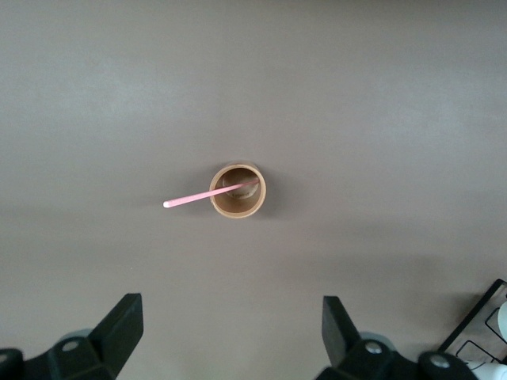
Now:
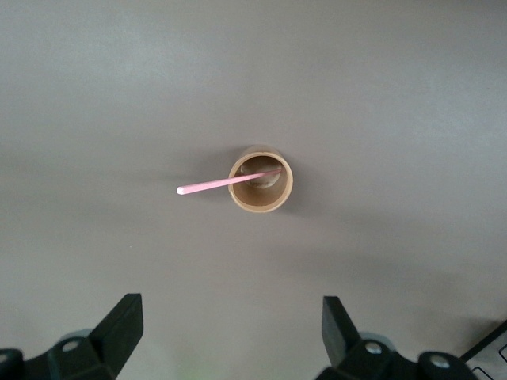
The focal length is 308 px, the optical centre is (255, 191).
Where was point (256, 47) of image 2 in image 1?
[222, 76]
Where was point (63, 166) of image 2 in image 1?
[63, 202]
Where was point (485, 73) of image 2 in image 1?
[423, 73]
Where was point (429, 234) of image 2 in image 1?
[402, 221]
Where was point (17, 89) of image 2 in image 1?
[17, 138]
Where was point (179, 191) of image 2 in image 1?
[165, 205]
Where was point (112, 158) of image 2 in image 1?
[107, 189]
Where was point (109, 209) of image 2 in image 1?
[108, 235]
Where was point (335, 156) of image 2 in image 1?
[305, 161]
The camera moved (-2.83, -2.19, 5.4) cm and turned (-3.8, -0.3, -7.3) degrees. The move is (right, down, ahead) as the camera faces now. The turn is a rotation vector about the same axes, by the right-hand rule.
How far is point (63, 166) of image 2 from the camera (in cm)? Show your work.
Match in image 1: (63, 202)
Lens distortion: small
With the camera's turn undone = (63, 202) rotated by (3.8, 0.3, 7.3) degrees = (66, 157)
Parallax in y = 157 - 166 = -9 px, too small to triangulate
Estimated depth ≈ 51.9 cm
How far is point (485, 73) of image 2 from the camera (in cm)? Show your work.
Match in image 1: (423, 73)
Lens distortion: small
With the camera's turn undone = (423, 73) rotated by (3.8, 0.3, 7.3) degrees = (445, 72)
Parallax in x = 445 - 485 = -40 px
Pixels from centre = 445 - 255 = 190 px
Depth = (focal length × move right - pixels from centre × move ahead) / parallax = (308 × (-2.83) - 190 × 5.4) / (-40) = (-871.64 - 1026) / (-40) = -1897.64 / (-40) = 47.4 cm
